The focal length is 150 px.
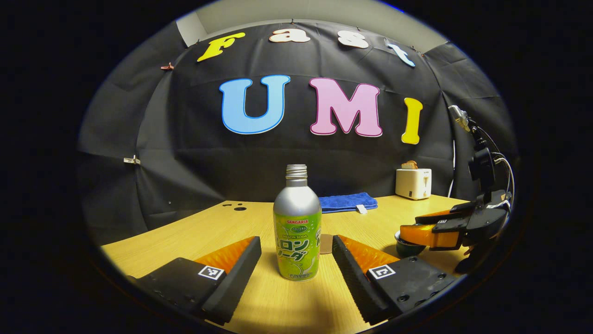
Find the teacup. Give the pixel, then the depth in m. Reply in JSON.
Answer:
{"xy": [407, 248], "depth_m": 0.170}

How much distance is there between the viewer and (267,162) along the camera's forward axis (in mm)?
653

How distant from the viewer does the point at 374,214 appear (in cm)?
49.3

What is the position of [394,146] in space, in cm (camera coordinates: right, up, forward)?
(52.5, 13.9, 65.0)

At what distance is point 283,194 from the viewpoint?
182 millimetres

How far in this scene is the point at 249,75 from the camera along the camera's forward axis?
0.534 metres

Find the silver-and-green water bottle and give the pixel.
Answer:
(297, 232)

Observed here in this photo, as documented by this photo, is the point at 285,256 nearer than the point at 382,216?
Yes

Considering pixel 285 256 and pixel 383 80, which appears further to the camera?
pixel 383 80

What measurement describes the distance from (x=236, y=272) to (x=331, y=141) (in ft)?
2.098

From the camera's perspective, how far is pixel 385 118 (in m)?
0.613

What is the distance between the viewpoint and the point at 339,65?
0.536 meters

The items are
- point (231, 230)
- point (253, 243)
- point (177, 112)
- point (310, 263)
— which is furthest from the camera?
point (177, 112)

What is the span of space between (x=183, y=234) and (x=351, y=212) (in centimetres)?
60.6

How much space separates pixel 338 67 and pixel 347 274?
81.9 cm

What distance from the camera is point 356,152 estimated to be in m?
0.658

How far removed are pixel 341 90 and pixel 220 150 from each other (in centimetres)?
64.2

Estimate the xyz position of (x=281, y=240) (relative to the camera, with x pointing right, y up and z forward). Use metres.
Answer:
(-0.018, -0.106, 0.176)

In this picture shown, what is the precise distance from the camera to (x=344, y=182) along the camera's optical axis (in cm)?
69.4

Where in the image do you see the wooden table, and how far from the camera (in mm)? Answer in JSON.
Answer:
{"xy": [194, 232], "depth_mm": 341}
